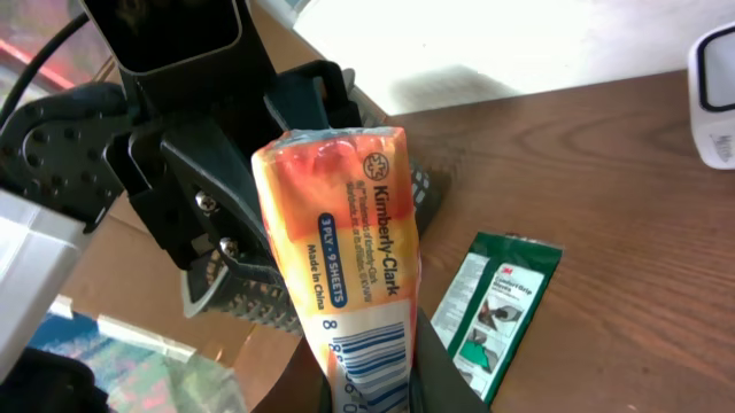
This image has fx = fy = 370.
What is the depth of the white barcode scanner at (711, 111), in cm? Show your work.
True size: about 13.2 cm
Edges: (711, 31), (711, 166)
Size in pixels = 166 - 31 = 135 px
Depth = focal length * true size / size in pixels = 370 * 13.2 / 135 = 36.2 cm
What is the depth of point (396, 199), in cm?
6.0
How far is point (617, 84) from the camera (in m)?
0.53
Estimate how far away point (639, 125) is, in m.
0.47
